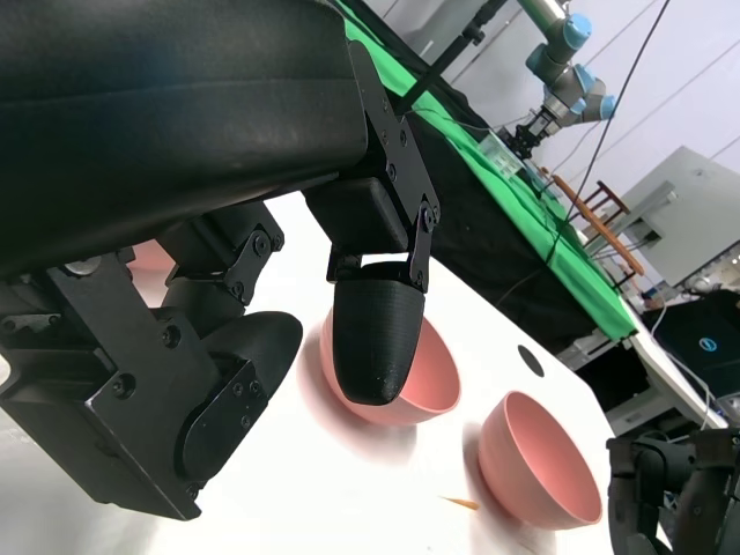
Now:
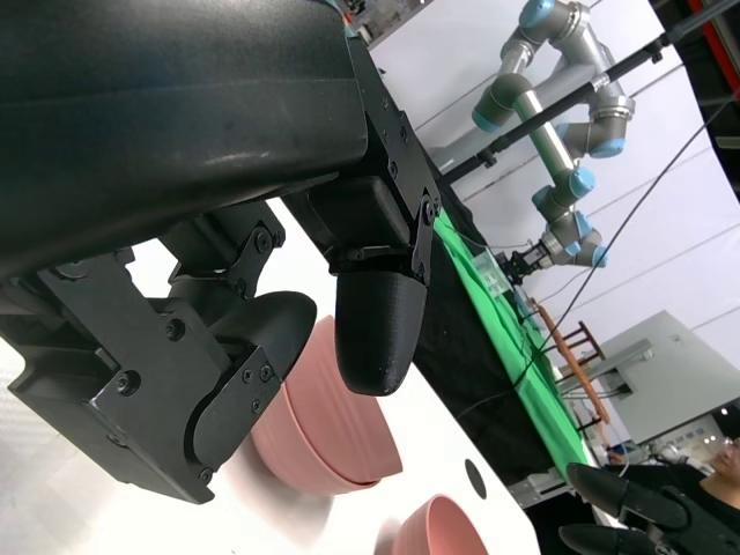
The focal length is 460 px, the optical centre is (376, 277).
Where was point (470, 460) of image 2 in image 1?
[521, 345]
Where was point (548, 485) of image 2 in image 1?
[594, 345]
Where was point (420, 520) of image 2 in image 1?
[499, 418]
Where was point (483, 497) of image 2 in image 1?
[542, 375]
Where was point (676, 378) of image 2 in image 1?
[704, 213]
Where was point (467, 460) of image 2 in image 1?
[519, 346]
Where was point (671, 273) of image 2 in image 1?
[683, 104]
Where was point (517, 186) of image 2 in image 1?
[506, 52]
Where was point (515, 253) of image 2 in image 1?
[519, 127]
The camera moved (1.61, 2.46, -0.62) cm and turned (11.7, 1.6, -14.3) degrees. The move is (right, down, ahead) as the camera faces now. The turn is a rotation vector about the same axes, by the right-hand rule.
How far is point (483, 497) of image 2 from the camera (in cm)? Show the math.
Match in image 1: (542, 375)
Lens distortion: small
With the camera's turn undone = (542, 375) rotated by (-11.7, -1.6, 14.3) degrees = (496, 517)
Parallax in y = 517 − 497 = 20 px
Pixels from centre = 517 − 277 = 240 px
Depth = (focal length × move down − pixels from centre × move ahead) ÷ parallax = (460 × 2.46 − 240 × (-0.62)) ÷ 20 = (1131.6 − (-148.8)) ÷ 20 = 1280.4 ÷ 20 = 64.0 cm
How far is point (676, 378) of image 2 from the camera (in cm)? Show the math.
Match in image 1: (704, 213)
Lens distortion: small
With the camera's turn undone = (704, 213) rotated by (-11.7, -1.6, 14.3) degrees = (682, 387)
Parallax in y = 387 − 378 = 9 px, too small to triangulate
Estimated depth ≈ 144.3 cm
